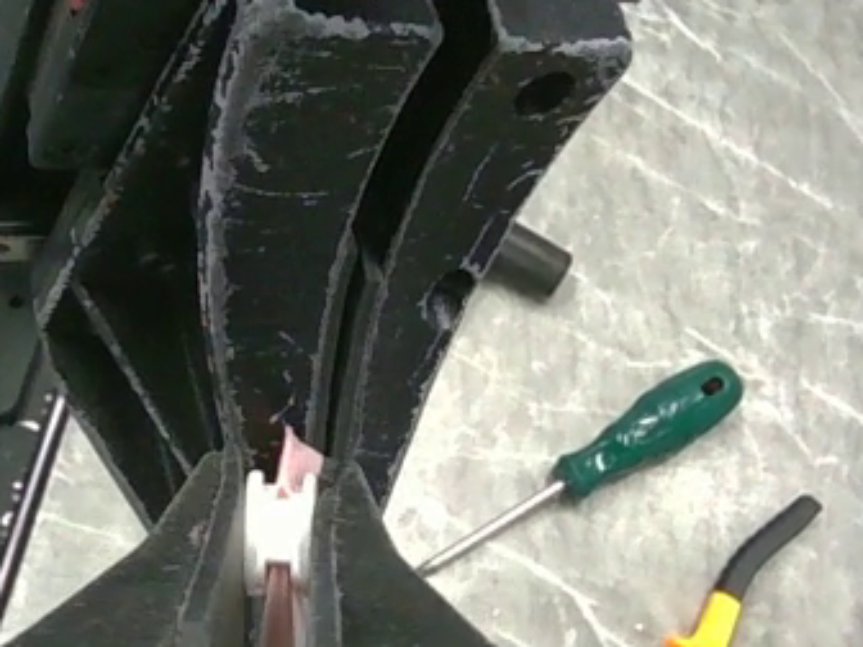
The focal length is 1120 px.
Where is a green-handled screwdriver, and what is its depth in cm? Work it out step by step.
Location: (679, 409)
Endpoints: (446, 566), (736, 373)
Size in the image = sqrt((736 - 446)^2 + (566 - 373)^2) = 348 px
True size ≈ 14.4 cm
Distance from the camera = focal length * true size / size in the image = 1120 * 14.4 / 348 = 46.3 cm
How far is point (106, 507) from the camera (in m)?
0.45
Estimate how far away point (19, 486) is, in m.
0.45
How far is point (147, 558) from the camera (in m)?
0.11
